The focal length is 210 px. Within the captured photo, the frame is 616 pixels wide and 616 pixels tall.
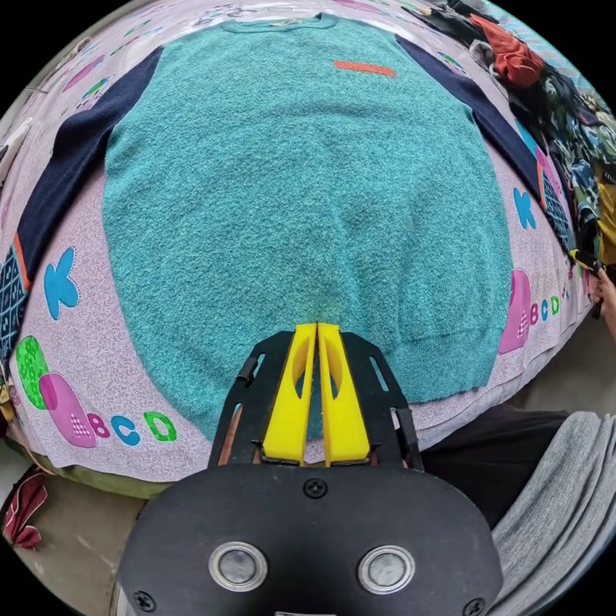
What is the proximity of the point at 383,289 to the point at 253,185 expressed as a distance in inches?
5.73

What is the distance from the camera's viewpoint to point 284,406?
0.074 m

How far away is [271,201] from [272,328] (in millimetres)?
108

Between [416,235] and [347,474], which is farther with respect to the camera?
[416,235]

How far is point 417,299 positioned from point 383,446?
15.9 cm

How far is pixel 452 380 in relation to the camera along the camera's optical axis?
0.200 metres

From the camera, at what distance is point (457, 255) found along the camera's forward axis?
18.8cm

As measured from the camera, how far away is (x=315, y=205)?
16.9 centimetres

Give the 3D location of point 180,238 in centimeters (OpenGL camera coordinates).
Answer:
(-11.2, 6.3, -16.0)

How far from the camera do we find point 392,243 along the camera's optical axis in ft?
0.582

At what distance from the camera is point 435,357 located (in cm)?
19.3

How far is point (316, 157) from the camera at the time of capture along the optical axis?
0.166 meters

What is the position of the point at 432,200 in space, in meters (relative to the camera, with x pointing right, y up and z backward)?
(0.128, 0.115, -0.182)

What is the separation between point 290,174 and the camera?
165 millimetres

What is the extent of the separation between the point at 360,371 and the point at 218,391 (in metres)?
0.147

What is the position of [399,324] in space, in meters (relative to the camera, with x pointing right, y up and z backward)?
(0.086, -0.014, -0.185)

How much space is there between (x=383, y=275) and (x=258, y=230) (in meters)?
0.114

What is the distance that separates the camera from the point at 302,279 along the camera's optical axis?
174mm

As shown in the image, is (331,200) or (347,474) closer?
(347,474)

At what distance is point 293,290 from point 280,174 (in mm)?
105
